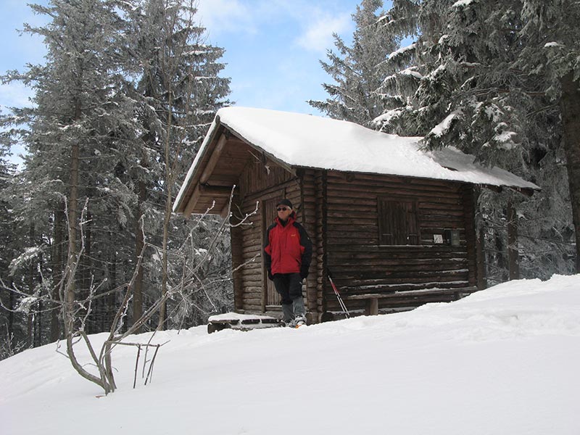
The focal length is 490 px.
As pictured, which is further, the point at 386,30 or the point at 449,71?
the point at 386,30

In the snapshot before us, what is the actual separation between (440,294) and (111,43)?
14243mm

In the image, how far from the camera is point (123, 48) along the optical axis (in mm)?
19312

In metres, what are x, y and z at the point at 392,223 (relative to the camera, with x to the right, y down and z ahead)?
(2.31, 0.14, 11.09)

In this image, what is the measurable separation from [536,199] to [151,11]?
16.0 m

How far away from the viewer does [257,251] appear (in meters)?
12.2

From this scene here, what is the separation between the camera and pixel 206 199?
13.5 metres

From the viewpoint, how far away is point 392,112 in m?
16.7

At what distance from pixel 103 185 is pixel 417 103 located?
12216mm

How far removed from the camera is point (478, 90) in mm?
12188

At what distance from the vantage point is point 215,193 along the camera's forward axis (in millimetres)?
13203

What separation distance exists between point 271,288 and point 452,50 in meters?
7.53

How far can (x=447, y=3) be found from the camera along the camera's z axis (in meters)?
12.5

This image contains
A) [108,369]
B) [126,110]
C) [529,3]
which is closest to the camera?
[108,369]

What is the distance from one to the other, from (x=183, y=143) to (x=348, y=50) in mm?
12256

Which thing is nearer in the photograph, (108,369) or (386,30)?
(108,369)

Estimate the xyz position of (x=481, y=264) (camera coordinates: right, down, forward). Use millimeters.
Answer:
(6276, 1560, 16156)

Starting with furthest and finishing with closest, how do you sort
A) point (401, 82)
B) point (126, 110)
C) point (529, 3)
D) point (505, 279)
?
1. point (505, 279)
2. point (126, 110)
3. point (401, 82)
4. point (529, 3)

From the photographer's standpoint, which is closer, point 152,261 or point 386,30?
point 386,30

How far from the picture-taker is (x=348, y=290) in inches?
403

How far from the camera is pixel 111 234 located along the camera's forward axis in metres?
22.4

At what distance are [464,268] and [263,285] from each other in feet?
16.0

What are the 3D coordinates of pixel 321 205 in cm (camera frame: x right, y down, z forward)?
(65, -25, 1016)
